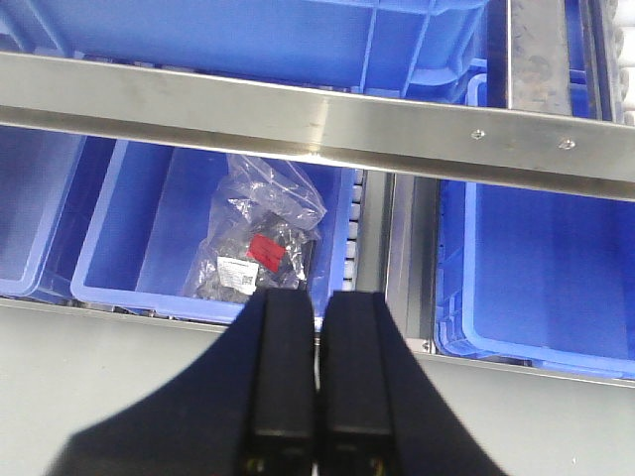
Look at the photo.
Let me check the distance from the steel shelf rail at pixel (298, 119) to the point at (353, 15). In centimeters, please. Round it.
It comes to 9 cm.
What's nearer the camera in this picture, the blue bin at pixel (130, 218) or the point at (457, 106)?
Pretty sure it's the point at (457, 106).
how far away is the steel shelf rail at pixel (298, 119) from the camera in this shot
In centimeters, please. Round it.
34 cm or so.
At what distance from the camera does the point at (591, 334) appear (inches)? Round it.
31 in from the camera.
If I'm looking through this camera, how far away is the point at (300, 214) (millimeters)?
It's 785 mm away.
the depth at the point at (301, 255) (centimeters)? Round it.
82 cm from the camera.
